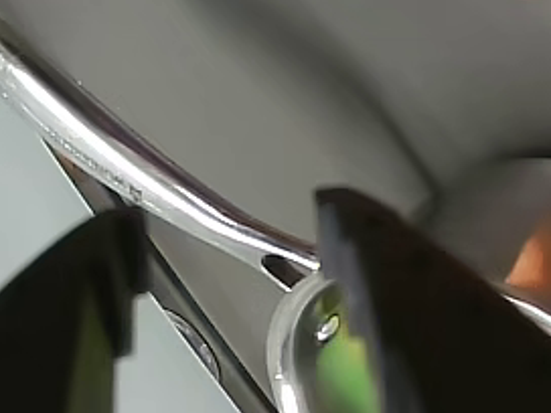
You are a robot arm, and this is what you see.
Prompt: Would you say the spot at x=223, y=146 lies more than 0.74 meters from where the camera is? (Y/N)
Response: N

